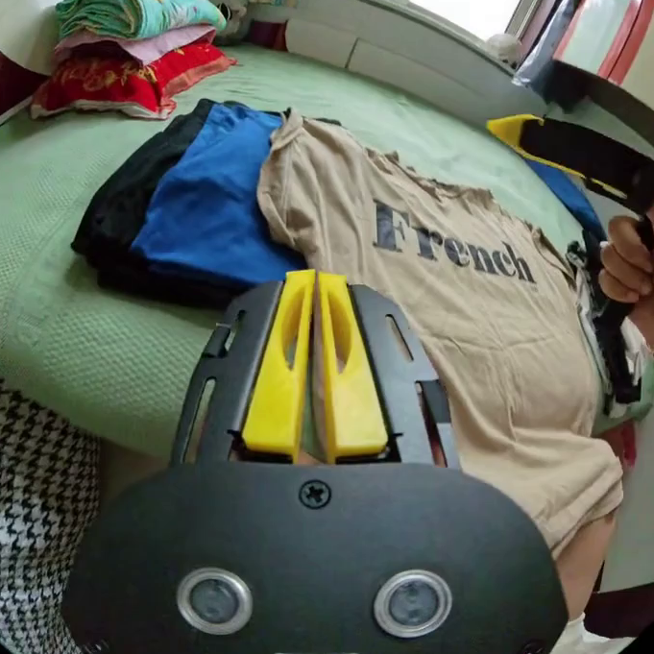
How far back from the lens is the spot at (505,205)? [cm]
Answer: 65.7 cm.
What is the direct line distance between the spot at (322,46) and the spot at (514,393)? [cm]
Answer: 185.2 cm.
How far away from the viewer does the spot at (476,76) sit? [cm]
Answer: 103.5 cm.
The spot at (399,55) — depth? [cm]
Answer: 102.1 cm.
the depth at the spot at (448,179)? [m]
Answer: 0.611 m.
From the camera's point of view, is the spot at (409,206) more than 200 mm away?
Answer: Yes.
